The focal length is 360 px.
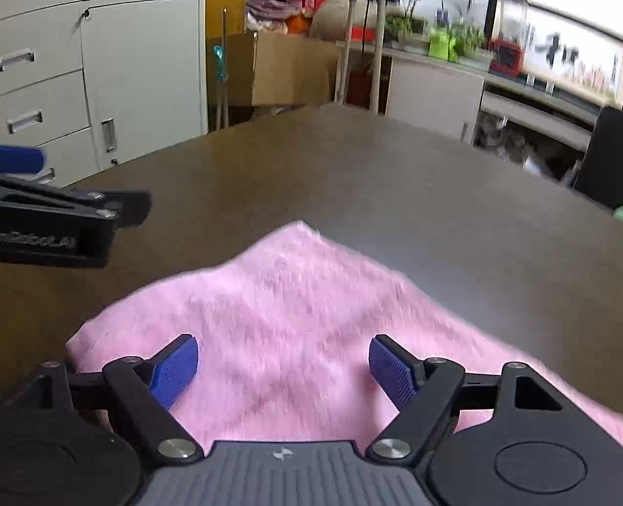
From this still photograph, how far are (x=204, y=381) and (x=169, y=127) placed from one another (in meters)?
1.139

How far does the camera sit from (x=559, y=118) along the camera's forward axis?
3.627ft

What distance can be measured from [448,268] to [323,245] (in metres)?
0.090

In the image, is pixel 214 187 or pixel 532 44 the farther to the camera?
pixel 532 44

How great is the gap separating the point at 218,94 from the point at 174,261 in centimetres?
118.9

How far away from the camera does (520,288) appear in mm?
233

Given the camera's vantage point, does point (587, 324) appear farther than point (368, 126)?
No

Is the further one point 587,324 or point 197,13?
point 197,13

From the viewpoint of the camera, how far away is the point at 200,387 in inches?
5.76

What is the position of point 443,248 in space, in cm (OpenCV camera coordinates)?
(10.0, -0.4, 26.4)

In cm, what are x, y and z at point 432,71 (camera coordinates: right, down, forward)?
(50.5, -74.1, 130.7)

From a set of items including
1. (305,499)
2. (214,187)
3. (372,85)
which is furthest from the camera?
(372,85)

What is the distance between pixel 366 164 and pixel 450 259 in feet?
0.546

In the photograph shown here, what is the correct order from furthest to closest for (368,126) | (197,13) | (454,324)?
(197,13)
(368,126)
(454,324)

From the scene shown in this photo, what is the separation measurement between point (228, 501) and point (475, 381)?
71 mm

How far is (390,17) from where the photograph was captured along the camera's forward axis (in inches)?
55.45

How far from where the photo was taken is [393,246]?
260 mm

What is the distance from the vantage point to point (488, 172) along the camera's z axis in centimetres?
41.5

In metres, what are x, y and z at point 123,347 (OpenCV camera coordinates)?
(-0.090, 0.046, 0.154)

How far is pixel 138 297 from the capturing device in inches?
7.12

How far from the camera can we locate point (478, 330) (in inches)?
7.82

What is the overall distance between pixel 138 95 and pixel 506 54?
153.1 cm

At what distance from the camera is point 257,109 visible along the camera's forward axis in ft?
5.189
